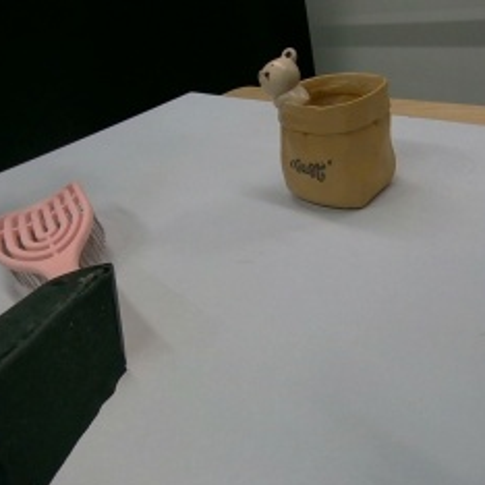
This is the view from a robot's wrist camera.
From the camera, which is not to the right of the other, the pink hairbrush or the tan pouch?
the pink hairbrush
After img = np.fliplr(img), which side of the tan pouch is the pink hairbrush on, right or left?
right
